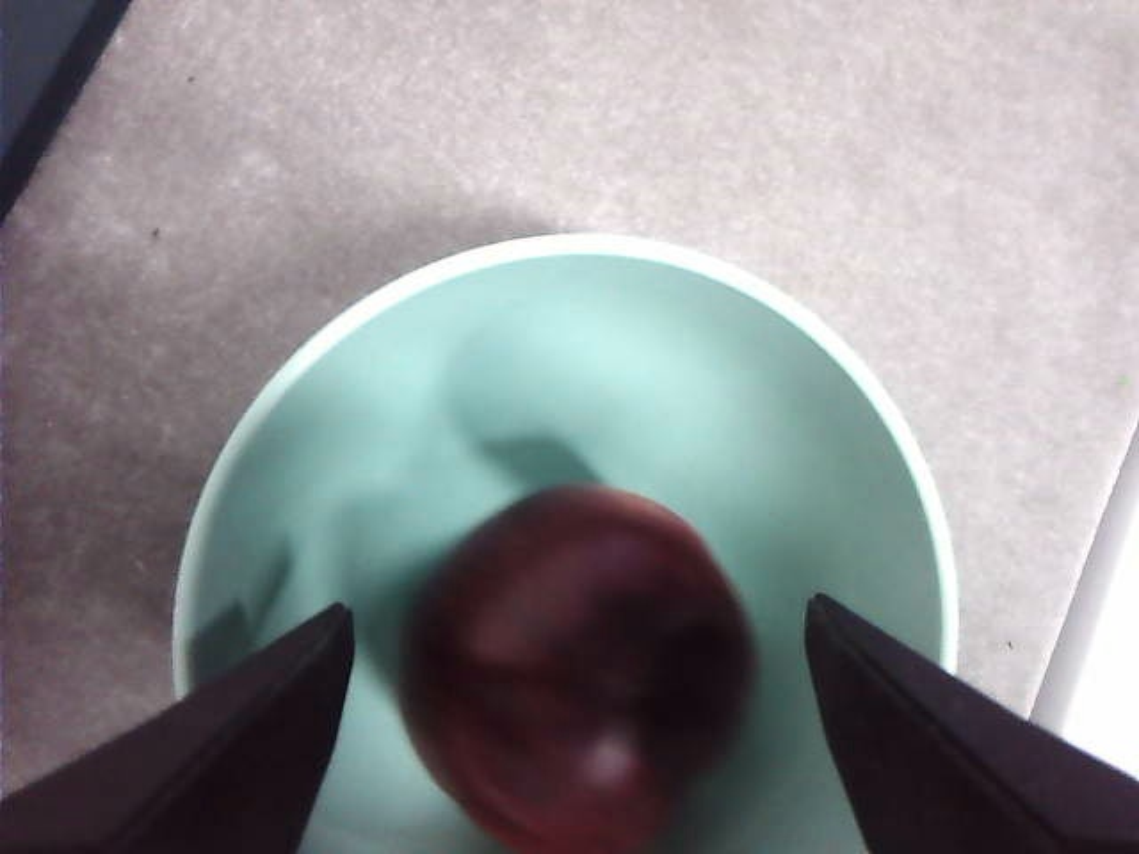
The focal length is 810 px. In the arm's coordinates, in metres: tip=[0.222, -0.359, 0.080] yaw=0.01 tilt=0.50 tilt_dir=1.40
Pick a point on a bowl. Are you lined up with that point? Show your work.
Bowl: at (511, 369)
Where the gripper would land: (589, 622)
Gap right in the picture ≈ -0.013 m
Gap up in the picture ≈ 0.046 m
Picture right, in the arm's axes = (cos(yaw), sin(yaw)) = (cos(0.01), sin(0.01)) = (1.000, 0.010)
Picture up, in the arm's axes = (-sin(yaw), cos(yaw)) = (-0.010, 1.000)
Move = gap right × picture right + gap up × picture up = -0.013 × (1.000, 0.010) + 0.046 × (-0.010, 1.000) = (-0.013, 0.046) m
Goal = tip + move = (0.222, -0.359) + (-0.013, 0.046) = (0.209, -0.313) m
Length of the move = √((-0.013)² + 0.046²) = 0.048 m
Lined up (within 0.02 m)? 0.048 ≥ 0.02, so no
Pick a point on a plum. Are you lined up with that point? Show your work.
Plum: at (575, 675)
Where the gripper would land: (589, 622)
Gap right in the picture ≈ -0.002 m
Gap up in the picture ≈ -0.008 m
Picture right, in the arm's axes = (cos(yaw), sin(yaw)) = (cos(0.01), sin(0.01)) = (1.000, 0.010)
Picture up, in the arm's axes = (-sin(yaw), cos(yaw)) = (-0.010, 1.000)
Move = gap right × picture right + gap up × picture up = -0.002 × (1.000, 0.010) + (-0.008) × (-0.010, 1.000) = (-0.002, -0.008) m
Goal = tip + move = (0.222, -0.359) + (-0.002, -0.008) = (0.220, -0.367) m
Length of the move = √((-0.002)² + (-0.008)²) = 0.008 m
Lined up (within 0.02 m)? 0.008 < 0.02, so yes
